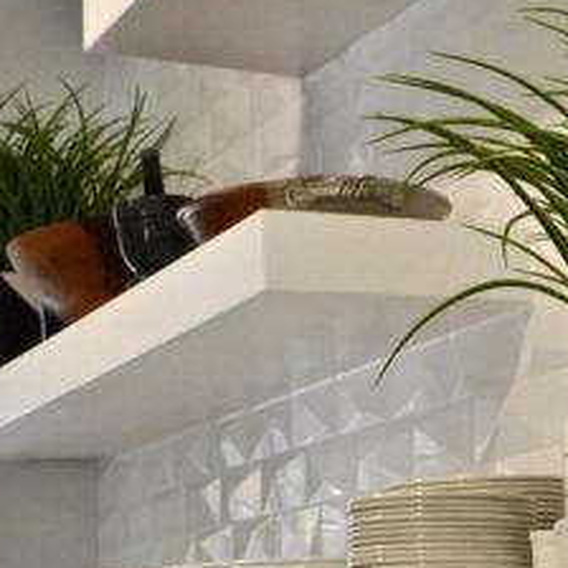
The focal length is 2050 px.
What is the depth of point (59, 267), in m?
2.672
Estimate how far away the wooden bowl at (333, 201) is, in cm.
200.2
